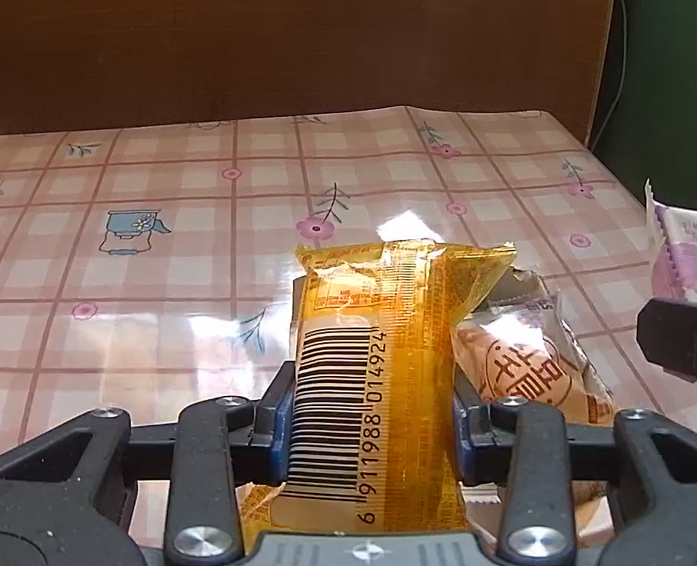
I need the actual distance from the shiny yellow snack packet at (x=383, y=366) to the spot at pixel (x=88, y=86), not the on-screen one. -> 111.5 centimetres
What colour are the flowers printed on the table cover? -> The flowers are pink.
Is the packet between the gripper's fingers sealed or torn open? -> It looks sealed.
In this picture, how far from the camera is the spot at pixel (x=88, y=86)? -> 101.2 centimetres
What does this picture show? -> A black gripper is holding a wrapped packet above a table with a checked, flower-patterned cover, with more wrapped items nearby.
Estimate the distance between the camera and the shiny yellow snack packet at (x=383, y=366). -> 12.8 centimetres
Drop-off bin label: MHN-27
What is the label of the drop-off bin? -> The drop-off bin is labelled MHN-27.
